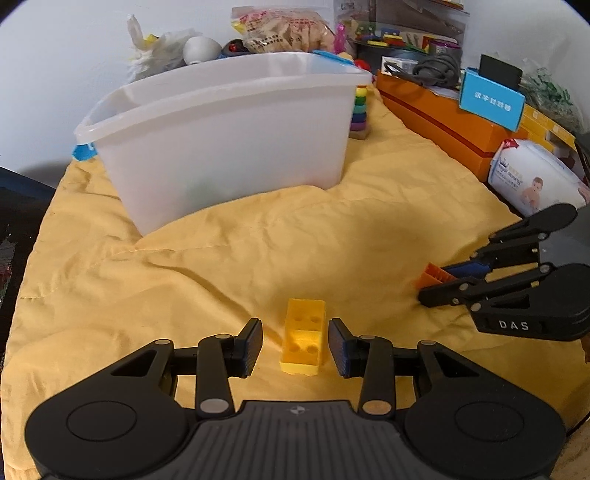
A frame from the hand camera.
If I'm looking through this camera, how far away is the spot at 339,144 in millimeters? Maybe 259 mm.
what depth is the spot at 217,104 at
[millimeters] Around 179 mm.
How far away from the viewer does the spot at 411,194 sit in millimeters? It's roughly 284 mm from the lens.
